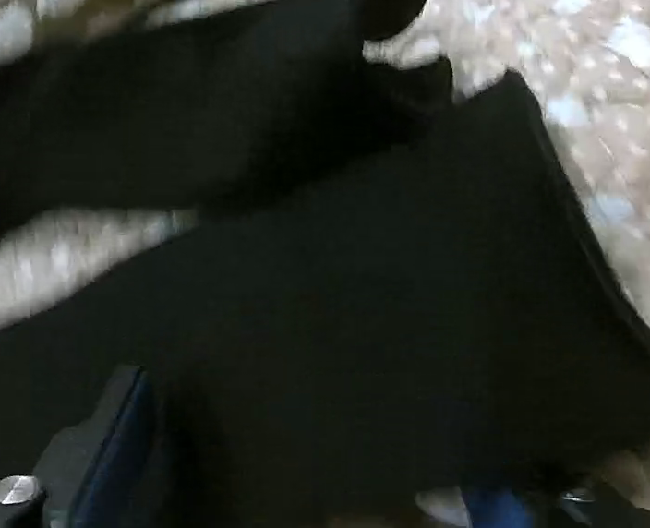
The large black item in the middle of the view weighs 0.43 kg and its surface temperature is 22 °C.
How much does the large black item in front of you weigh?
0.43 kg
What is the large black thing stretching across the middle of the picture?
A piece of black cloth
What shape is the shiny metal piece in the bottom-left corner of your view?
Round
The spot at (x=329, y=280) closer than 0.07 metres to the lens? Answer yes or no.
No.
Depth check: which is nearer the camera, pixel (x=338, y=514) or pixel (x=226, y=364)?
pixel (x=338, y=514)
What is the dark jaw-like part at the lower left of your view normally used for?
Gripping objects
